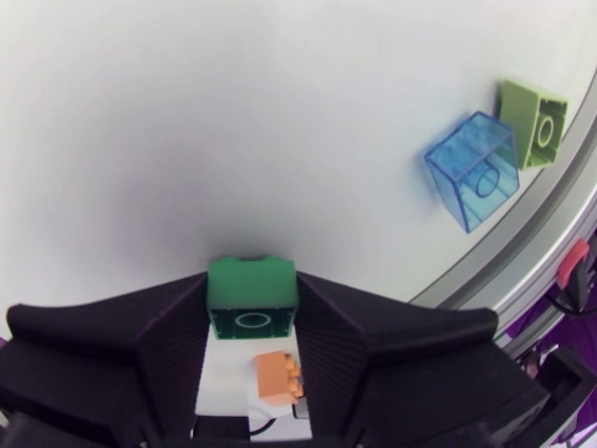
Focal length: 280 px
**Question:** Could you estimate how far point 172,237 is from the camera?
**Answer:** 10 cm.

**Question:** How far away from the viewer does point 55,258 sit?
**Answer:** 10 cm.

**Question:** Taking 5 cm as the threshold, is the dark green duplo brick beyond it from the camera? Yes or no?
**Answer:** Yes.

